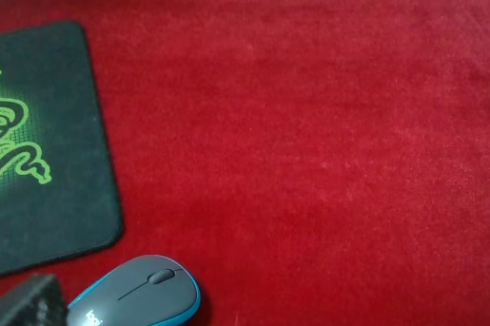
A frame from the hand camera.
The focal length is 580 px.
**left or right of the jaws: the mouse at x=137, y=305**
left

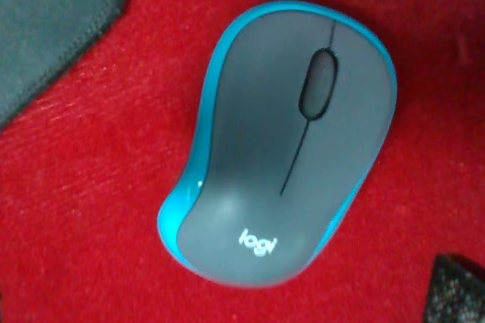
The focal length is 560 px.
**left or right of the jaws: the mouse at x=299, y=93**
right

